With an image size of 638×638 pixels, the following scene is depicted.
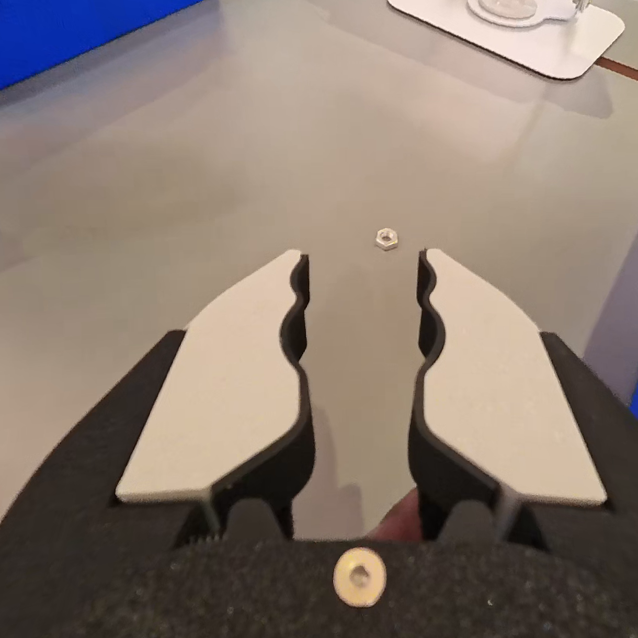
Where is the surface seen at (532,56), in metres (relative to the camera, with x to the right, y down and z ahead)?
(0.209, -0.257, 0.370)

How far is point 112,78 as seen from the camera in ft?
1.18

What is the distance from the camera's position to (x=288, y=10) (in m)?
0.42

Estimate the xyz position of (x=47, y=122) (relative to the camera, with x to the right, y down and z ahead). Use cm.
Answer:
(-20.3, -15.2, 33.4)

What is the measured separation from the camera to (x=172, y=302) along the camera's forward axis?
25.5 cm

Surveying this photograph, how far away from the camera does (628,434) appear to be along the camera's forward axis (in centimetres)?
6.7

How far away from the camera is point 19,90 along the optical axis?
1.161ft

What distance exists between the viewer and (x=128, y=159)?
1.029 ft

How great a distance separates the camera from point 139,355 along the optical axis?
240mm

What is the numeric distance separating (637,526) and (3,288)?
0.31 meters

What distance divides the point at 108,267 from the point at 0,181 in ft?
0.37

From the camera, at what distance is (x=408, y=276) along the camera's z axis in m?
0.26

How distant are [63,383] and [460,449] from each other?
0.23 metres

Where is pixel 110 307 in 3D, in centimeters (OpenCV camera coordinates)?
(-11.7, -0.8, 25.5)

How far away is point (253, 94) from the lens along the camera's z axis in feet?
1.15

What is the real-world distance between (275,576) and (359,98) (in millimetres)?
369

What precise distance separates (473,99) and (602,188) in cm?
13.4
